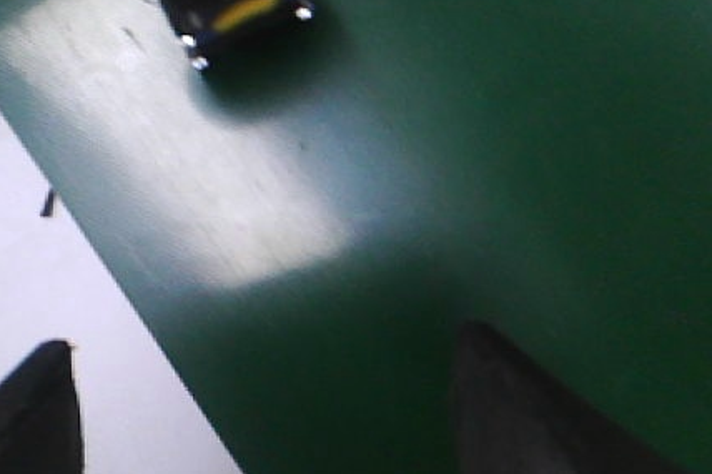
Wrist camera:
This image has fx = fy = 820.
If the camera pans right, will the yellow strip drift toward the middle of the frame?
no
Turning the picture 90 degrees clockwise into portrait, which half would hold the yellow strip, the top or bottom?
top
